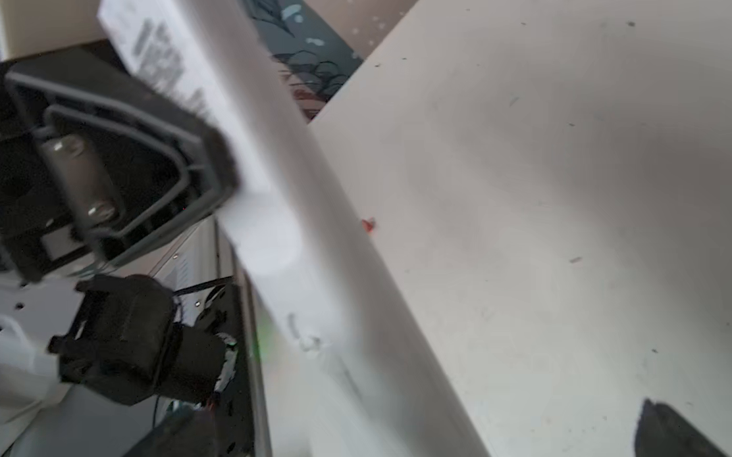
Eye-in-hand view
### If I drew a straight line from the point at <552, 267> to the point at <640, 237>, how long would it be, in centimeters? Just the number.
5.8

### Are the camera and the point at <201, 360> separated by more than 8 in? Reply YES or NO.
YES

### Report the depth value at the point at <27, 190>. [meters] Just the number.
0.160

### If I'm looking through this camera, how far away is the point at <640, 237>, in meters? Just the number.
0.254

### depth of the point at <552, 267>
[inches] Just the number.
11.3

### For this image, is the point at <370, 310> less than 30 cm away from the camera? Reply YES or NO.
YES

